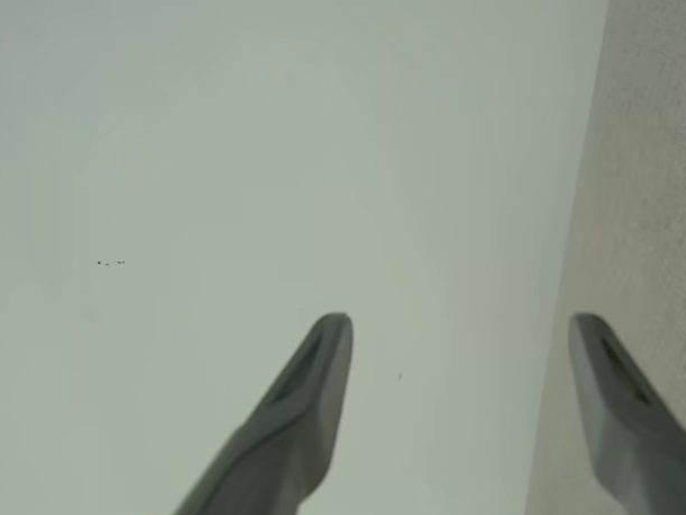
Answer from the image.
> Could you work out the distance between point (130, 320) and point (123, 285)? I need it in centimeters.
5.7
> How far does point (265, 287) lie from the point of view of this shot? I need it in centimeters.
72.7
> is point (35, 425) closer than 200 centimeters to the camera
Yes.
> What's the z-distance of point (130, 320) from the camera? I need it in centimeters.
77.7
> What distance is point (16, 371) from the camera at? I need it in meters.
0.843
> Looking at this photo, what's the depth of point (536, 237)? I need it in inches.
25.2
